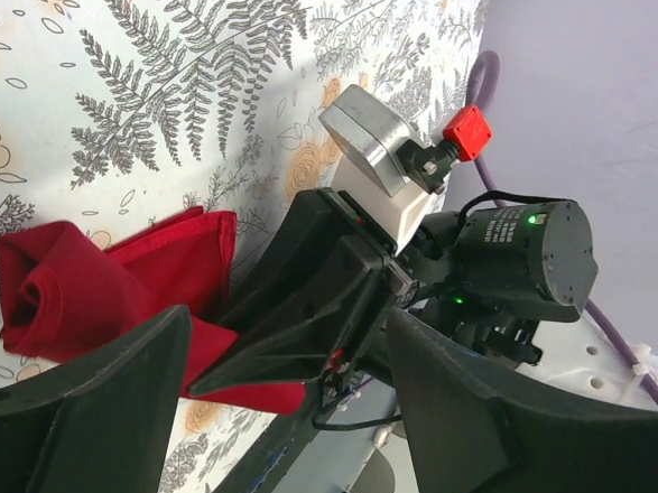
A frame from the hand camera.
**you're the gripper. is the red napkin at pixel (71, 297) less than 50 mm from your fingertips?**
No

